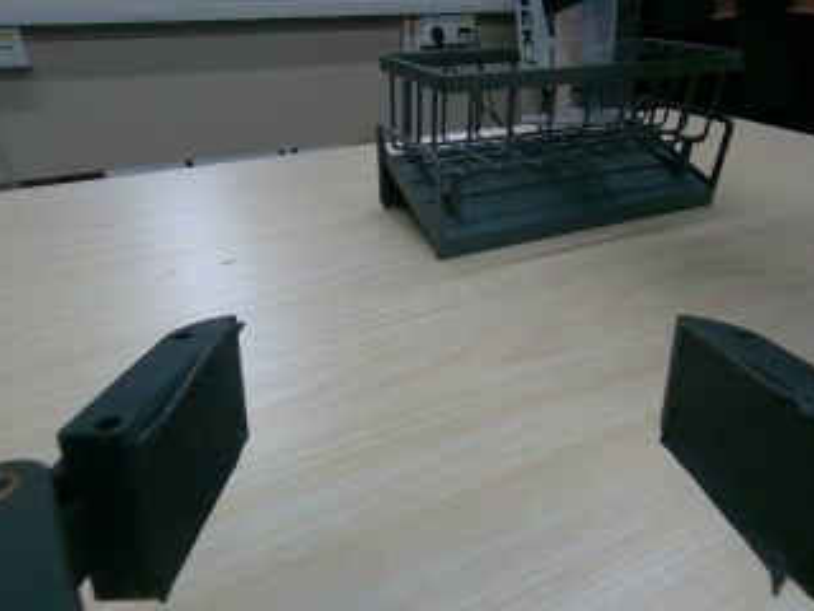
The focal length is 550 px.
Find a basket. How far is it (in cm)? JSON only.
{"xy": [510, 171], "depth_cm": 39.9}
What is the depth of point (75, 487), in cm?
6.3
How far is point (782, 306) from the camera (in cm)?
30.5
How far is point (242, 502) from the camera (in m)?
0.187
